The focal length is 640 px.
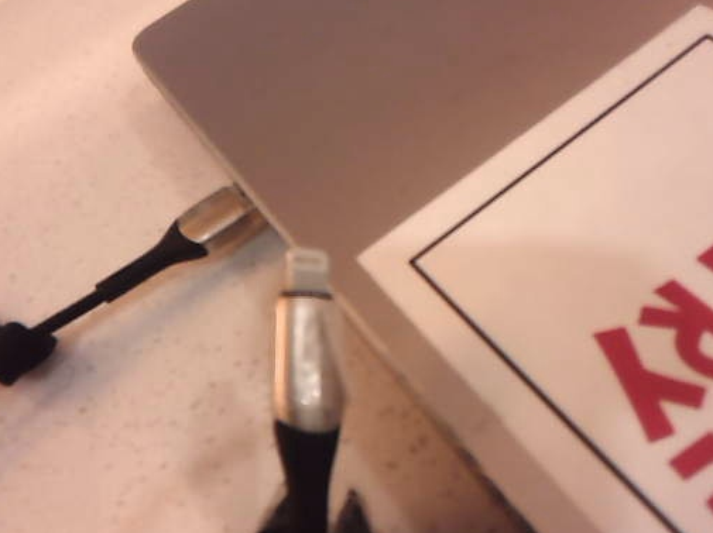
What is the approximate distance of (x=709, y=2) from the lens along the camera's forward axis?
0.434 feet

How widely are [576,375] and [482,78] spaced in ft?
0.244

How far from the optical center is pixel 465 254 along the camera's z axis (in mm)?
116

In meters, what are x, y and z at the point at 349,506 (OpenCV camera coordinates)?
(-0.001, 0.044, 0.119)

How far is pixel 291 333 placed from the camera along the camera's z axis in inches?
3.55

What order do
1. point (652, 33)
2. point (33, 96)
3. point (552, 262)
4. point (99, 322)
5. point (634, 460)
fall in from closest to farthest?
point (634, 460) → point (552, 262) → point (652, 33) → point (99, 322) → point (33, 96)

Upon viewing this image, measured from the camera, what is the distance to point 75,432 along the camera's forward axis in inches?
5.87

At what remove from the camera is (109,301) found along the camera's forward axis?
0.156m

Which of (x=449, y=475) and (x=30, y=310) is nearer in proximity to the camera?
(x=449, y=475)

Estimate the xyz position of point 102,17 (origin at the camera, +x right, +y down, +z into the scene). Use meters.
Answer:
(-0.106, -0.104, 0.271)

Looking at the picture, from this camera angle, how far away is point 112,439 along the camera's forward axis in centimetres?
14.5

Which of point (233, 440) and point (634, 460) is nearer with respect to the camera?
point (634, 460)

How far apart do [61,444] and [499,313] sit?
0.344 ft

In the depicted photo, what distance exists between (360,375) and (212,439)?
3.4cm

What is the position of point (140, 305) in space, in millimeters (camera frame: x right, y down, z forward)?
(-55, 10, 166)

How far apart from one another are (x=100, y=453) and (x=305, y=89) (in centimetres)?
9.7

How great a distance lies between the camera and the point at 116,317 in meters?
0.166

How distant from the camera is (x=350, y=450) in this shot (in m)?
0.125

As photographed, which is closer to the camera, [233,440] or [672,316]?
[672,316]

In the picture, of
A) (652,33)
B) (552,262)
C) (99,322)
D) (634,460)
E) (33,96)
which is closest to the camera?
(634,460)

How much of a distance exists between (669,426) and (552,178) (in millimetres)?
50

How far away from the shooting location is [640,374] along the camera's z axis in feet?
0.305
